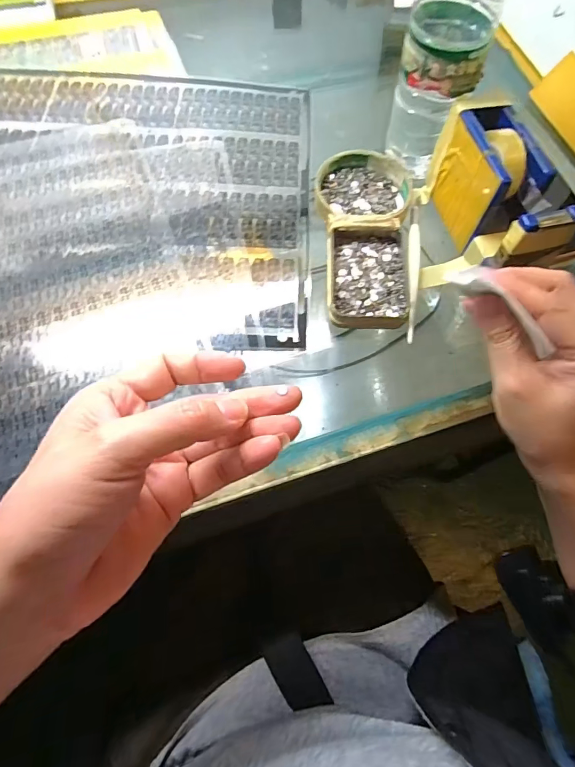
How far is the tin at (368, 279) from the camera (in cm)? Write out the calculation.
Opposite edges: (368, 229), (368, 329)
Physical span across the view ≈ 7.9 cm
Span in the image = 329 − 229 = 100 px
Focal length ≈ 420 px
Distance from the camera = focal length × physical span / span in the image = 420 × 7.9 / 100 = 33.2 cm
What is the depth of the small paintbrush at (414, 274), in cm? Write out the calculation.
Opposite edges: (414, 206), (412, 342)
Physical span across the view ≈ 11.0 cm
Span in the image = √((414 − 412)² + (342 − 206)²) = 136 px
Distance from the camera = focal length × physical span / span in the image = 420 × 11.0 / 136 = 34.0 cm
